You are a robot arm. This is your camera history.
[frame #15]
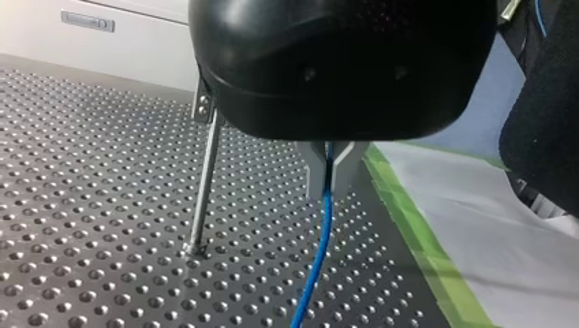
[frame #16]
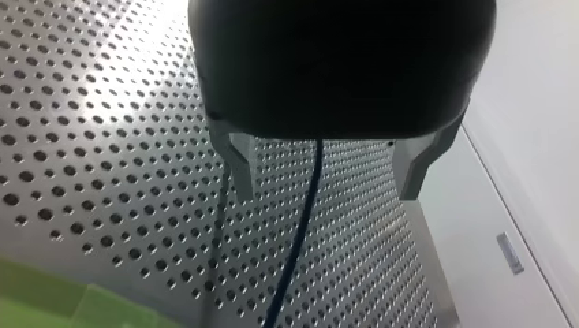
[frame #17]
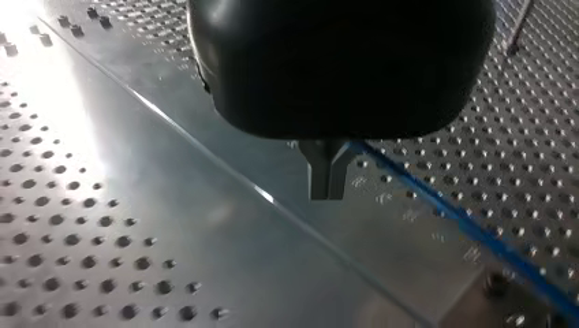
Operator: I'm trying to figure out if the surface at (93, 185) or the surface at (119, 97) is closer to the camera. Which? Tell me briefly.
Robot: The surface at (93, 185), I think.
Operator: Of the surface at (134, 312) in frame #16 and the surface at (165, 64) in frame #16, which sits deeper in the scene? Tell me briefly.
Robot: The surface at (165, 64) in frame #16 lies farther out.
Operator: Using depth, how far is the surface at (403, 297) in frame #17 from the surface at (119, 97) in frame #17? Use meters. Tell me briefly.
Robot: Best guess: 0.260 m.
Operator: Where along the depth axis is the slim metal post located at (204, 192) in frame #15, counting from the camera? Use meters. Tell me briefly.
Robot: The camera is 0.293 m from the slim metal post located at (204, 192) in frame #15.
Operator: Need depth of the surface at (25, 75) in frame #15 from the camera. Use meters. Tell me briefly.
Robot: Estimated at 0.539 m.
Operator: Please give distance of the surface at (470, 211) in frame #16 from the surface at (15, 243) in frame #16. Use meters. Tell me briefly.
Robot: It comes to 1.186 m.
